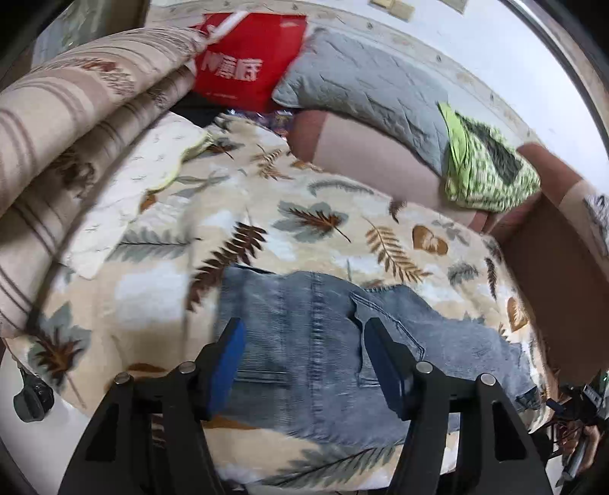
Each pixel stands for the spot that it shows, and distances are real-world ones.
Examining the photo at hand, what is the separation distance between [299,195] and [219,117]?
0.39 meters

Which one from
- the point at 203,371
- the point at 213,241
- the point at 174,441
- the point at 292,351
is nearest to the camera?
the point at 174,441

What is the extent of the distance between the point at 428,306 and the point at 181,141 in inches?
21.42

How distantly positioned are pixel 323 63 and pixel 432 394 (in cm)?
74.5

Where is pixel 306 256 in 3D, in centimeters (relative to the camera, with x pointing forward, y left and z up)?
(34.9, -0.5, 0.8)

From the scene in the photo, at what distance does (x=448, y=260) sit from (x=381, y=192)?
29.8 centimetres

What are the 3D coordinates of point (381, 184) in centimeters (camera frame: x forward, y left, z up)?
(66.3, -24.1, 23.8)

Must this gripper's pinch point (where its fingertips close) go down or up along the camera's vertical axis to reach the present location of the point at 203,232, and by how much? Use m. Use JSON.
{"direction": "up", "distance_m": 0.070}

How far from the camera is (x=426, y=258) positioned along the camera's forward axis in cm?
46.5

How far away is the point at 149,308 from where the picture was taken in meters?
0.21

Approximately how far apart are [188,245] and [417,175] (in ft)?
2.18

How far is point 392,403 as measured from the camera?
6.9 centimetres

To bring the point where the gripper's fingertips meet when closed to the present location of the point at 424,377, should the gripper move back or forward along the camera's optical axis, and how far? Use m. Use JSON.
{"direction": "back", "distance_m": 0.065}

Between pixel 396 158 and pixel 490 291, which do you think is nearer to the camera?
pixel 490 291

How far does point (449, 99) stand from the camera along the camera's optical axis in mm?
561

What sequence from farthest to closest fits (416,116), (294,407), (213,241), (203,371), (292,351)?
(416,116)
(213,241)
(292,351)
(294,407)
(203,371)

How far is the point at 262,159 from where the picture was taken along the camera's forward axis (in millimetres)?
510

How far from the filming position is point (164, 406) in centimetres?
5.2

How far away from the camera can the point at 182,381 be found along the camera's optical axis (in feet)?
0.21

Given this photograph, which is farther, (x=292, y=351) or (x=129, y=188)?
(x=129, y=188)

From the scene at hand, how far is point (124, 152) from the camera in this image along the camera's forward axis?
29.6 cm

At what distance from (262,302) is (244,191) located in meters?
0.21

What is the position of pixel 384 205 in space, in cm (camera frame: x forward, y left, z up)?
(57.0, -21.0, 14.5)

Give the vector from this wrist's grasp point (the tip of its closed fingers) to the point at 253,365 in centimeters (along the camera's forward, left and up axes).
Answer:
(5.8, 4.4, -5.7)

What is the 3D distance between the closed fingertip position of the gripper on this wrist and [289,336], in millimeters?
95

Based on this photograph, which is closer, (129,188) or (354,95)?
(129,188)

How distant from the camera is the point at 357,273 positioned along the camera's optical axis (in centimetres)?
35.8
